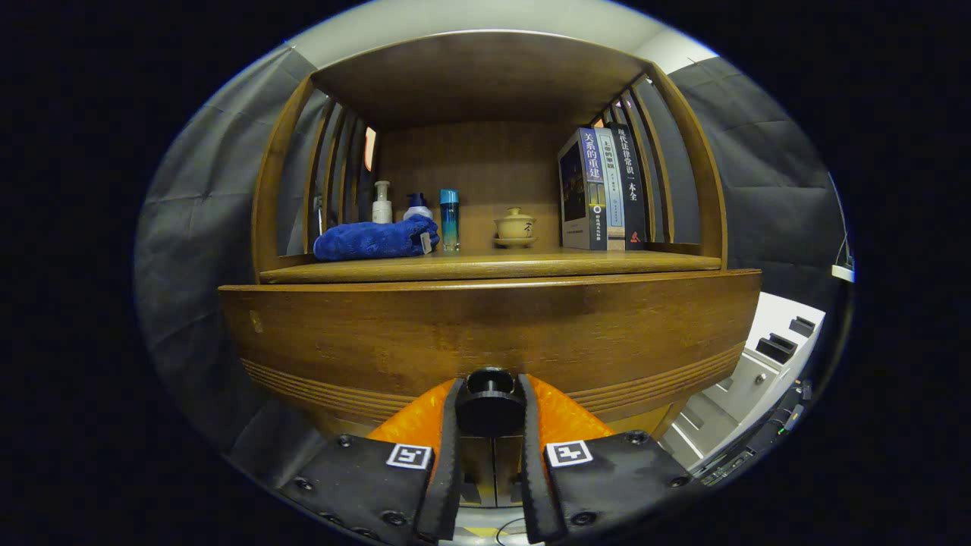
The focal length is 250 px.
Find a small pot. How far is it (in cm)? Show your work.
Position in the image: (513, 226)
Edge pixels: (495, 222), (533, 222)
Apparent size = 533 − 495 = 38 px
Actual size ≈ 7.3 cm
Distance = focal length × actual size ÷ apparent size = 250 × 7.3 ÷ 38 = 48.0 cm
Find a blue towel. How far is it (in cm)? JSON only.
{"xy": [366, 240], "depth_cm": 32.1}
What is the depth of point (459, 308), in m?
0.144
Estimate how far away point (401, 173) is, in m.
0.535
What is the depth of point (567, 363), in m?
0.152
